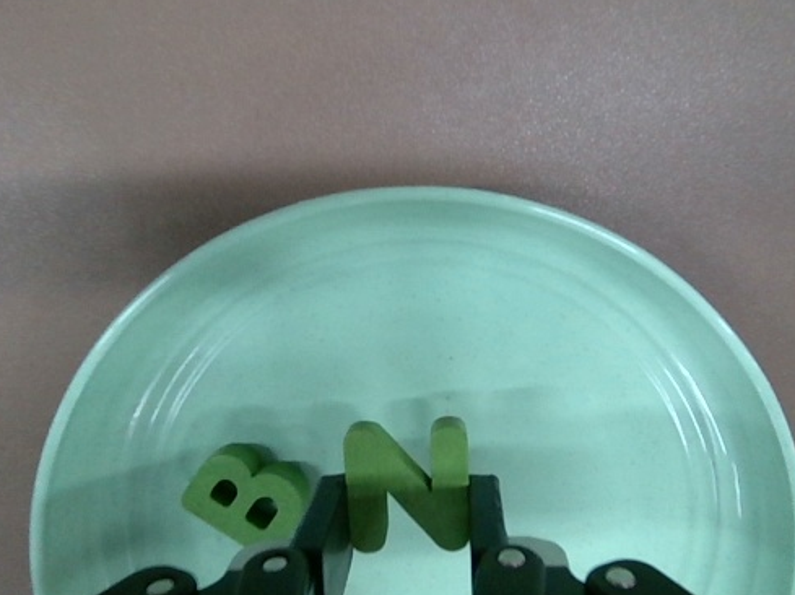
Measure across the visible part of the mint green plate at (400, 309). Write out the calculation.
Real size ≈ 17.6 cm
Opposite edges: (65, 398), (785, 426)
Size in the image = √((785 − 65)² + (426 − 398)²) = 721 px
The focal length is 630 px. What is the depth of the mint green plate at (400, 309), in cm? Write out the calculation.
Distance from the camera = focal length × real size / size in the image = 630 × 17.6 / 721 = 15.4 cm
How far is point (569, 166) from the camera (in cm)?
16.8
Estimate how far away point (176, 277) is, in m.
0.146
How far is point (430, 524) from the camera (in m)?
0.146
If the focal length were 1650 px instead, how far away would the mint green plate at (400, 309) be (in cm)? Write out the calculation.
Distance from the camera = focal length × real size / size in the image = 1650 × 17.6 / 721 = 40.3 cm
